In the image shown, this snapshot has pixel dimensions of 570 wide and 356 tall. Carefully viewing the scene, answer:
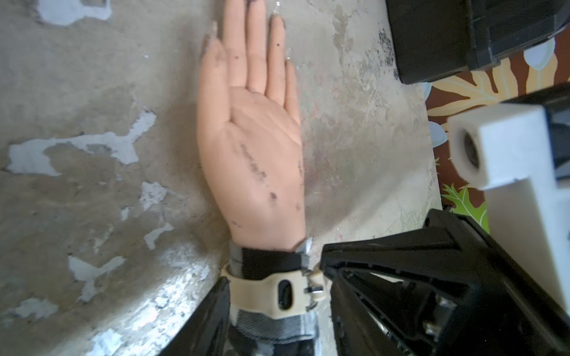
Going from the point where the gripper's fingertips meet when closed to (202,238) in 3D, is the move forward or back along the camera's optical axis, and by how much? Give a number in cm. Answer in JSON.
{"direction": "forward", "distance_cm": 4.0}

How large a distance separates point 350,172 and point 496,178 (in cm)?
16.6

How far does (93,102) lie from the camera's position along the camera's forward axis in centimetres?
10.5

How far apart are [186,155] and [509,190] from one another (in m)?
0.176

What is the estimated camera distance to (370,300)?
0.130 metres

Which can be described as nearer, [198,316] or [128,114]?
[198,316]

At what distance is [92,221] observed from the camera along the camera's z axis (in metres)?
0.102

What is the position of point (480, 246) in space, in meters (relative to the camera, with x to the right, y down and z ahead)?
(0.116, 0.039, 0.117)

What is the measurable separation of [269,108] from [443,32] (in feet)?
1.080

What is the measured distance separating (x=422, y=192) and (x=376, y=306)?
357 mm

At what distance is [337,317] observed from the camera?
0.279ft

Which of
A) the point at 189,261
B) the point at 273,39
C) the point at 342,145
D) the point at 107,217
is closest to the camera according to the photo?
the point at 107,217

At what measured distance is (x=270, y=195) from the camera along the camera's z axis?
11.3cm

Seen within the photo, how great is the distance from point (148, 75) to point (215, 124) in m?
0.059

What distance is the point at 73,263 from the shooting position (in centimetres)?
9.7

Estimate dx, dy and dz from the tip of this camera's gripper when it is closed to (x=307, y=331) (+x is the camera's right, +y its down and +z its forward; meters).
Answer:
(0.013, 0.030, 0.014)

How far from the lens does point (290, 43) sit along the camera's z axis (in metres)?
0.196

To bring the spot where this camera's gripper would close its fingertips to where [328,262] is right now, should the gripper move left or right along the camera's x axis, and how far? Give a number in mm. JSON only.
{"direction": "right", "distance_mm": 32}

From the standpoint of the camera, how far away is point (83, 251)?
0.100 meters

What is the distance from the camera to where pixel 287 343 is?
0.104 meters

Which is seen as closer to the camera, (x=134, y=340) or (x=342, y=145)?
(x=134, y=340)

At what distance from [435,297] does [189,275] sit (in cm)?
14.7

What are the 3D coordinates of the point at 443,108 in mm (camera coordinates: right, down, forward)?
(391, -153, 484)

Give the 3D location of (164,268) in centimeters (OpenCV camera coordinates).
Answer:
(-7.2, 5.3, 12.1)

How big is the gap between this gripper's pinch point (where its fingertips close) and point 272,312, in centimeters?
2.0

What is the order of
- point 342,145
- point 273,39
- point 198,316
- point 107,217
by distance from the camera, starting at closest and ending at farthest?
point 198,316 < point 107,217 < point 273,39 < point 342,145

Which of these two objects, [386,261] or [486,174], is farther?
[386,261]
